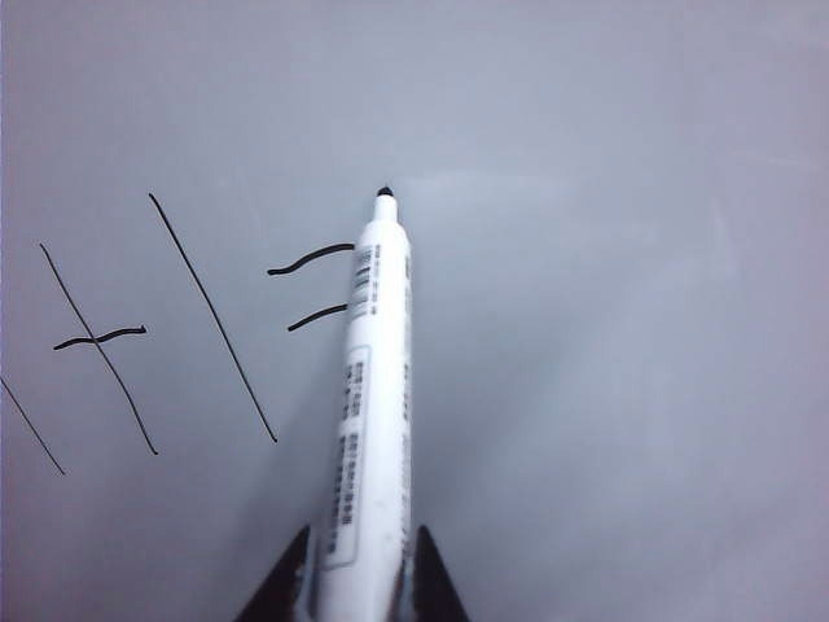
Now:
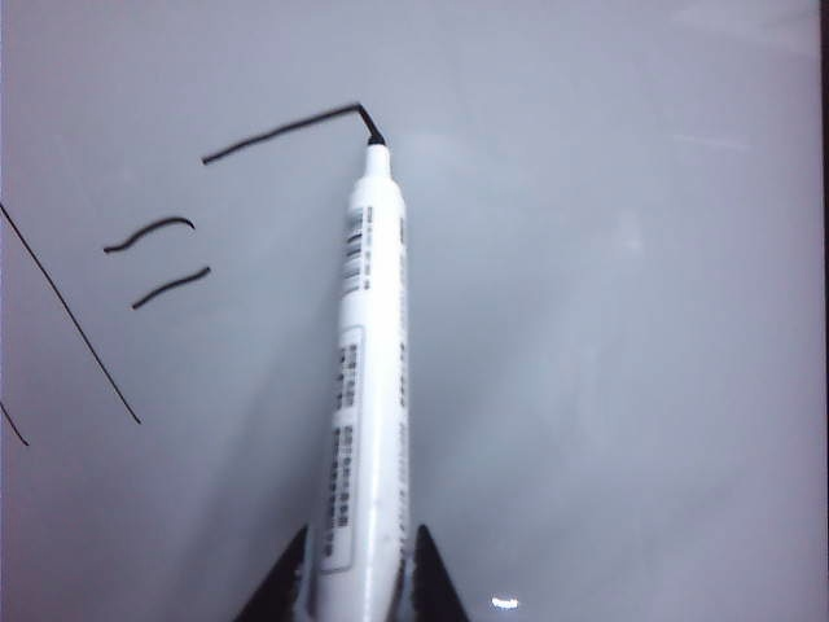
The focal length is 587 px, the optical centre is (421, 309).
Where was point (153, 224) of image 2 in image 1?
[322, 250]
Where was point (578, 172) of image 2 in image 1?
[809, 218]
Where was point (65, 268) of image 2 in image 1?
[224, 287]
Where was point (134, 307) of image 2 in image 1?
[288, 329]
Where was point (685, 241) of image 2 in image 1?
out of view
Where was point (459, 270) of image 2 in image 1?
[650, 313]
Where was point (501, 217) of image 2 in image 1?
[710, 260]
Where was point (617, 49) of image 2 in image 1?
out of view
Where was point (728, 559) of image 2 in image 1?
out of view
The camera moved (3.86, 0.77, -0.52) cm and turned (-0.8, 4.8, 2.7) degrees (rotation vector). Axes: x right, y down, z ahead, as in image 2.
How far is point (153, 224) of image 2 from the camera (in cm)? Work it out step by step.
Same point in image 1: (322, 250)
Lens distortion: small
Without the rotation = (322, 250) rotated by (0.8, -4.8, -2.7) degrees = (267, 247)
Disparity in x = 267 - 153 = 114 px
Pixels from centre = 267 - 421 = -154 px
Depth = (focal length * move right - pixels from centre * move ahead) / disparity = (587 * 3.86 - (-154) * (-0.52)) / 114 = (2265.82 - 80.08) / 114 = 2185.74 / 114 = 19.2 cm
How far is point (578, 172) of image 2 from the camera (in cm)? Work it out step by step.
Same point in image 1: (809, 218)
Lens distortion: small
Without the rotation = (809, 218) rotated by (0.8, -4.8, -2.7) degrees = (738, 198)
Disparity in x = 738 - 578 = 160 px
Pixels from centre = 738 - 421 = 317 px
Depth = (focal length * move right - pixels from centre * move ahead) / disparity = (587 * 3.86 - 317 * (-0.52)) / 160 = (2265.82 - (-164.84)) / 160 = 2430.66 / 160 = 15.2 cm
